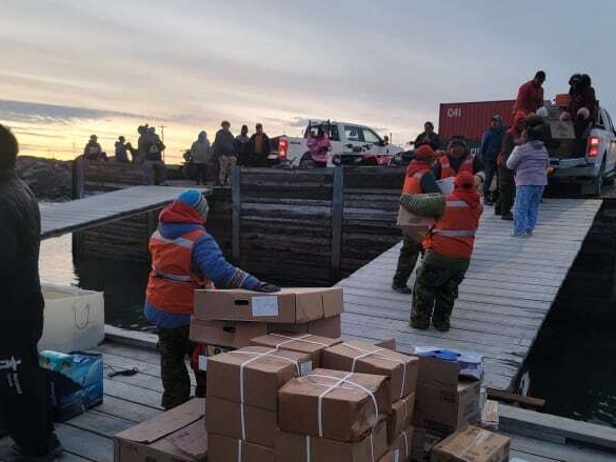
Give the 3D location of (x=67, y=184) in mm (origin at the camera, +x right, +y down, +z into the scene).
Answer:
(-23606, -4566, 51728)

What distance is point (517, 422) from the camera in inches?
139

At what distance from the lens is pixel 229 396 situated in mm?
2390

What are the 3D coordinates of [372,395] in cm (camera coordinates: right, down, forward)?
(27, 70, 218)

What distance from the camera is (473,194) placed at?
505 centimetres

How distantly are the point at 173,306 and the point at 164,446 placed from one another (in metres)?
1.01

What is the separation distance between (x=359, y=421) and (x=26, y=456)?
7.21 ft

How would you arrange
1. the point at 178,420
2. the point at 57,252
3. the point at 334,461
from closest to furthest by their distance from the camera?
the point at 334,461
the point at 178,420
the point at 57,252

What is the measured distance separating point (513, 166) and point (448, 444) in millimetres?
6345

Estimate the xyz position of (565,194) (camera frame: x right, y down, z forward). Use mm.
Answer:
(5826, -832, 11353)

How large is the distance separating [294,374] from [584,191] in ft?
33.9

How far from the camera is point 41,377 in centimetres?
308

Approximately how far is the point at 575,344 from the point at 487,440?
7.30 m

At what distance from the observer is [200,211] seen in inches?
133

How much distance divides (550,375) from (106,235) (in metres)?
14.2

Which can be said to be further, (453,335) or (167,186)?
(167,186)

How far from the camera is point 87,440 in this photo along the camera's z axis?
3.38 meters

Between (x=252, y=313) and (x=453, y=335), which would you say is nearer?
(x=252, y=313)

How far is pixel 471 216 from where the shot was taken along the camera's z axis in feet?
16.6

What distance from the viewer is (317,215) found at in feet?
41.5

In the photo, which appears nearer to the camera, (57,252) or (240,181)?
(240,181)

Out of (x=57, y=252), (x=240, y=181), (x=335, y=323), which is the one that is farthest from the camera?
(x=57, y=252)

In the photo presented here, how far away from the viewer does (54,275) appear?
631 inches
